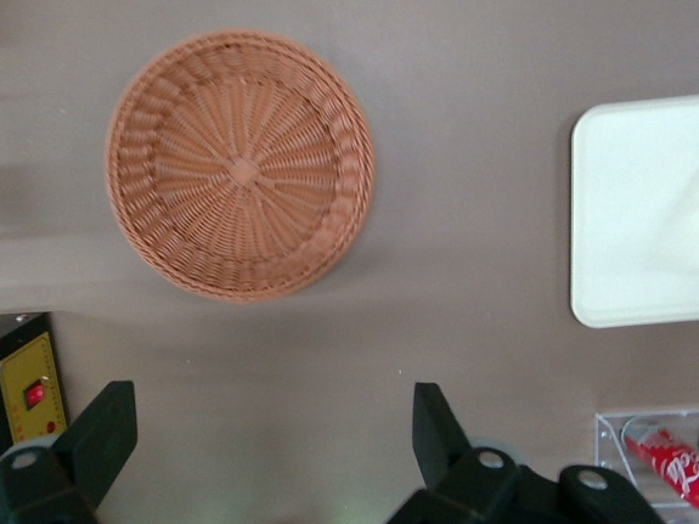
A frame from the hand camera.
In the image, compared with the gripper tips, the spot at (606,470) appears lower.
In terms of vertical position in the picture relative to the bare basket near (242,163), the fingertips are further down.
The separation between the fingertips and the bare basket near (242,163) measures 0.42 m.
